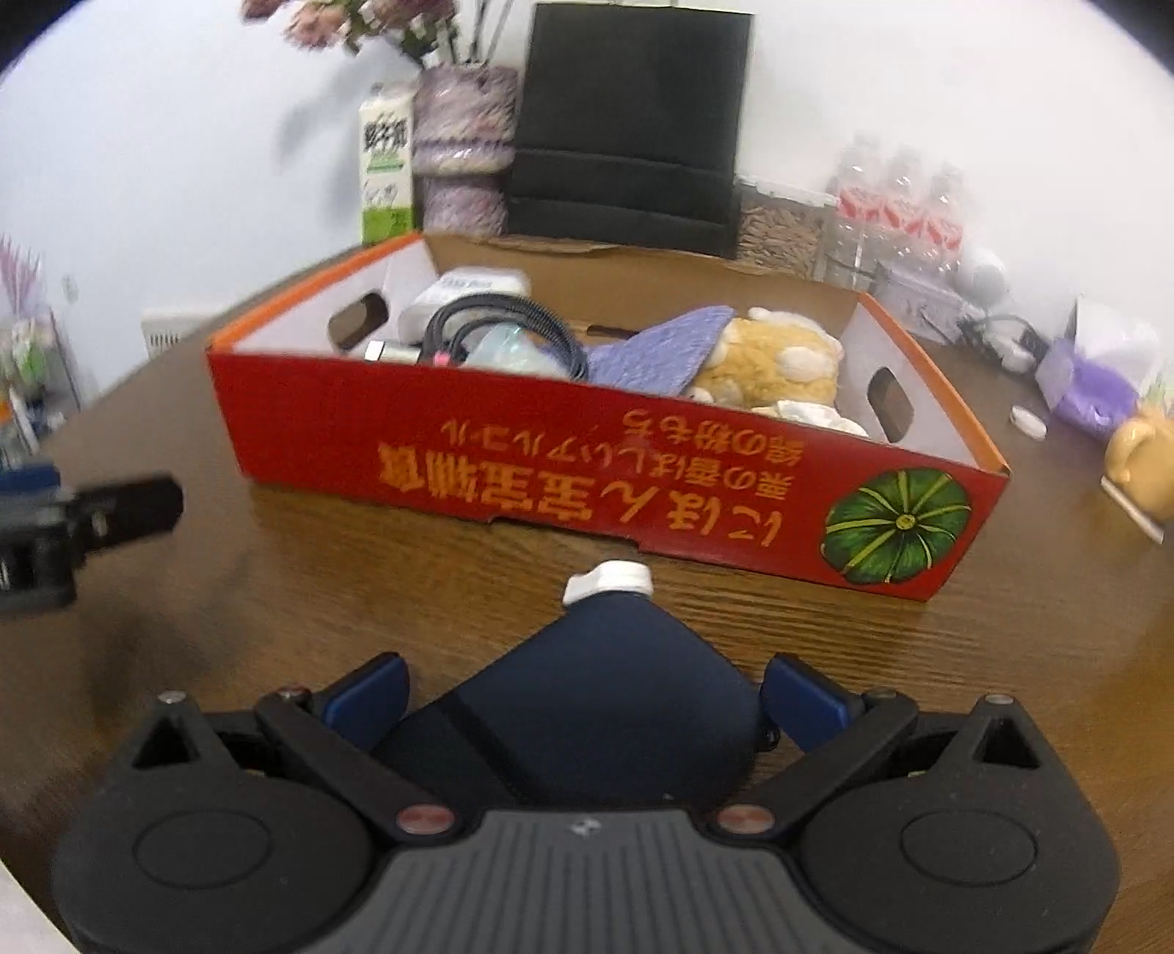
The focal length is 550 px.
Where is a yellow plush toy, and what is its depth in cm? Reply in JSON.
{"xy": [768, 356], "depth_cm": 25.9}
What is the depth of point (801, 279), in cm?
32.6
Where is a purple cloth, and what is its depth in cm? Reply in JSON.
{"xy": [666, 356], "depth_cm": 24.7}
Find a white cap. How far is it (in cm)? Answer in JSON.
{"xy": [629, 571], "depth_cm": 17.5}
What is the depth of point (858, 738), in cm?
7.3
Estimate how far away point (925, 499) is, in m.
0.168
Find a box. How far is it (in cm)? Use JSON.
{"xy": [682, 478], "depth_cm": 18.3}
